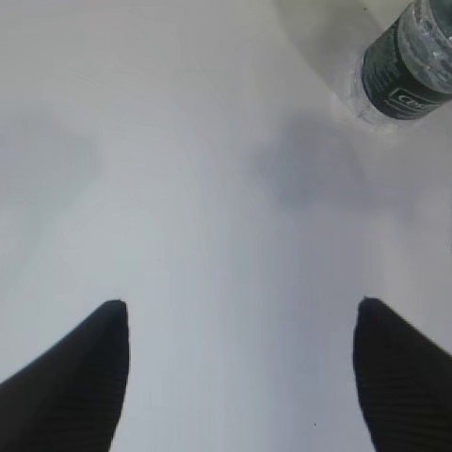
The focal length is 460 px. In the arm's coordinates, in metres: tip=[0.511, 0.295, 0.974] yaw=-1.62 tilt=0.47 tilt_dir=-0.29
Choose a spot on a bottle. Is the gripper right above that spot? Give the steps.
Bottle: at (445, 47)
Going straight down, the gripper lands at: (203, 281)
Gap right in the picture ~ 0.114 m
Gap up in the picture ~ 0.124 m
Picture right, in the arm's axes = (cos(yaw), sin(yaw)) = (cos(-1.62), sin(-1.62)) = (-0.049, -0.999)
Picture up, in the arm's axes = (-sin(yaw), cos(yaw)) = (0.999, -0.049)
Move = gap right * picture right + gap up * picture up = 0.114 * (-0.049, -0.999) + 0.124 * (0.999, -0.049) = (0.118, -0.120) m
Goal = tip + move = (0.511, 0.295) + (0.118, -0.120) = (0.629, 0.175) m
Distance to move = sqrt(0.118**2 + (-0.120)**2) = 0.168 m
Lined up (within 0.02 m)? 0.168 >= 0.02, so no
